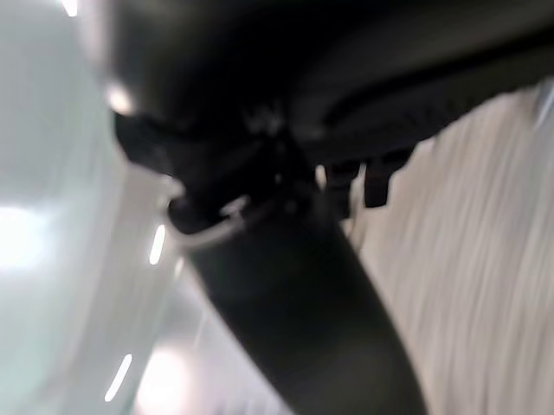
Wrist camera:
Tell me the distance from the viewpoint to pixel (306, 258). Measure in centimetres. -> Roughly 6.6 centimetres.
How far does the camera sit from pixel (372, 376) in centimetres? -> Pixel (372, 376) sits about 7.3 centimetres away.
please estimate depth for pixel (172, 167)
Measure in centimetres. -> 6.0 centimetres, roughly.
